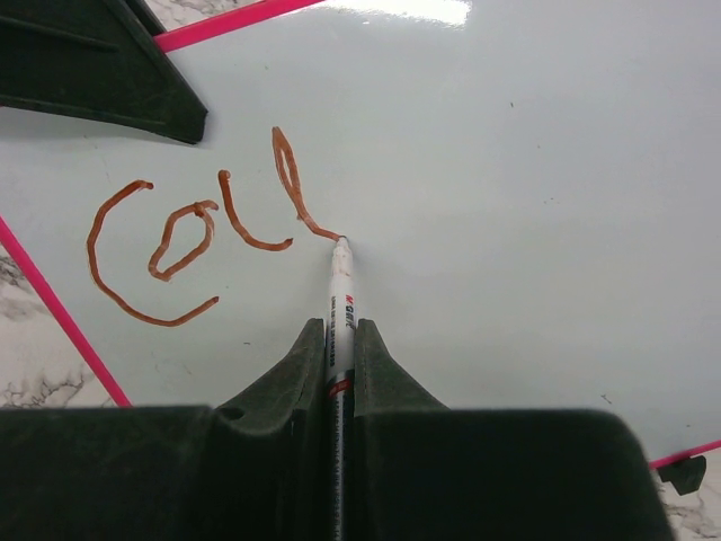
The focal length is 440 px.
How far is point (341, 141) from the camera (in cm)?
16.7
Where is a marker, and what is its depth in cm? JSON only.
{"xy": [341, 315], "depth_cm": 14.0}
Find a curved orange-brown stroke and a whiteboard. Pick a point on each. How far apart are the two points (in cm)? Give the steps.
Curved orange-brown stroke: pixel (198, 207), depth: about 17.1 cm
Whiteboard: pixel (512, 158), depth: about 17.8 cm
Gap across the image: about 12.6 cm
Depth gap = 17.8 - 17.1 = 0.7 cm
Distance = sqrt(gap across the image^2 + depth gap^2) = sqrt(12.6^2 + 0.7^2) = 12.6 cm
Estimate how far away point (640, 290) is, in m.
0.213
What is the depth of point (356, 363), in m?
0.102
